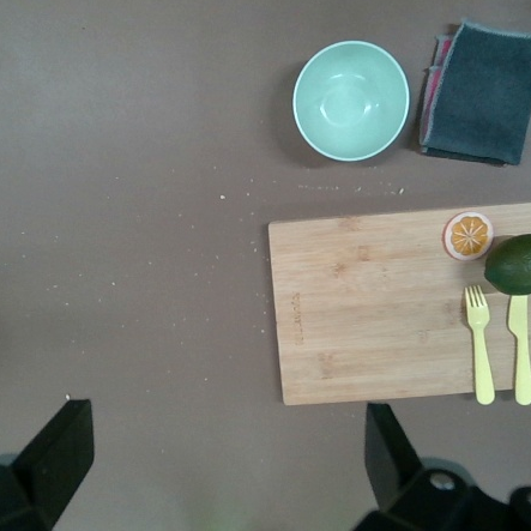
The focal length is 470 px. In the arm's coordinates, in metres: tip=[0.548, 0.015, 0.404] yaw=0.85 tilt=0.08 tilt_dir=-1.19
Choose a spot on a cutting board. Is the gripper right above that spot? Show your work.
Cutting board: at (369, 285)
Where the gripper would land: (263, 233)
Gap right in the picture ≈ 0.127 m
Gap up in the picture ≈ -0.061 m
Picture right, in the arm's axes = (cos(yaw), sin(yaw)) = (cos(0.85), sin(0.85)) = (0.660, 0.751)
Picture up, in the arm's axes = (-sin(yaw), cos(yaw)) = (-0.751, 0.660)
Move = gap right × picture right + gap up × picture up = 0.127 × (0.660, 0.751) + (-0.061) × (-0.751, 0.660) = (0.130, 0.055) m
Target = tip + move = (0.548, 0.015) + (0.130, 0.055) = (0.678, 0.070) m
Distance to move = √(0.130² + 0.055²) = 0.141 m
Lined up (within 0.02 m)? 0.141 ≥ 0.02, so no
